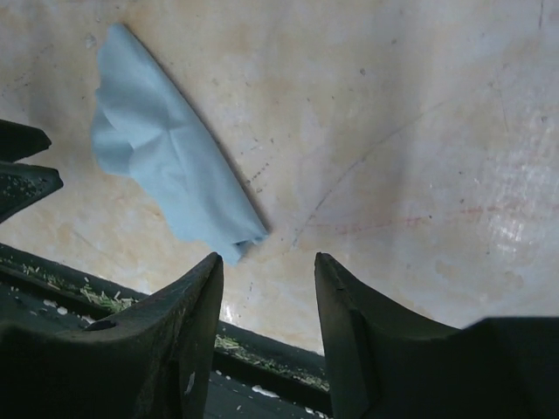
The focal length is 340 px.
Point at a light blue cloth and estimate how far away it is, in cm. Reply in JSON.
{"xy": [150, 139], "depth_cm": 18.9}
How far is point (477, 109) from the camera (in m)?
0.139
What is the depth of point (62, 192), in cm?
25.0
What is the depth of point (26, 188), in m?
0.184
